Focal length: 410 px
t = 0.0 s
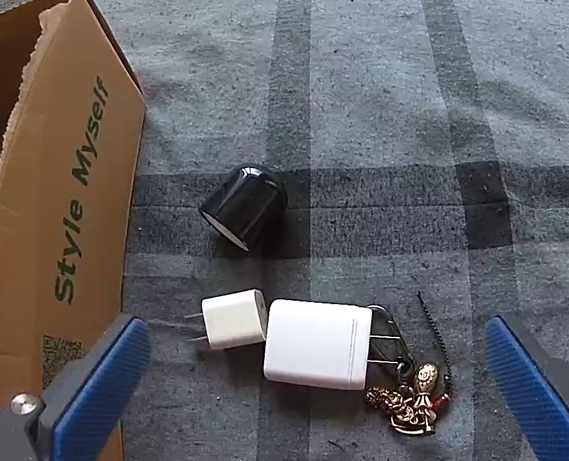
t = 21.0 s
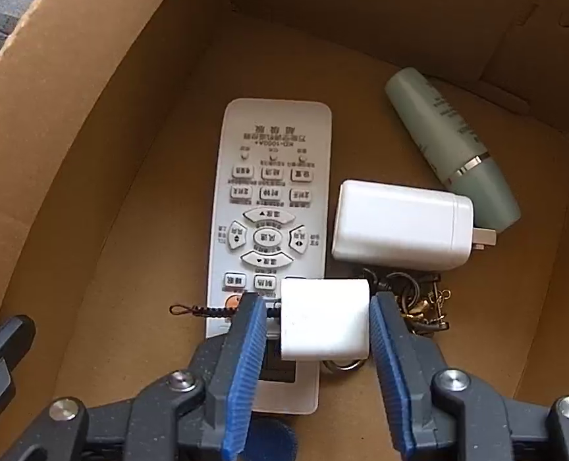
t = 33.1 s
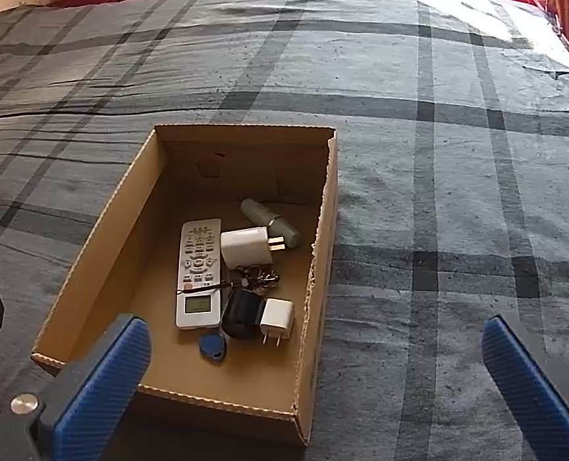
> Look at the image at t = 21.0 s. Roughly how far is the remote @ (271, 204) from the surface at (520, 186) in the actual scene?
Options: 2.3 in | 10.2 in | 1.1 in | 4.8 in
4.8 in
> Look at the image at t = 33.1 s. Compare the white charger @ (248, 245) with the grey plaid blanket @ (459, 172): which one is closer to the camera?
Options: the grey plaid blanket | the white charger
the white charger
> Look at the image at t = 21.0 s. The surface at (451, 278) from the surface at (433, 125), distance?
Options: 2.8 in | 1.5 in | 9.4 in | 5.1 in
2.8 in
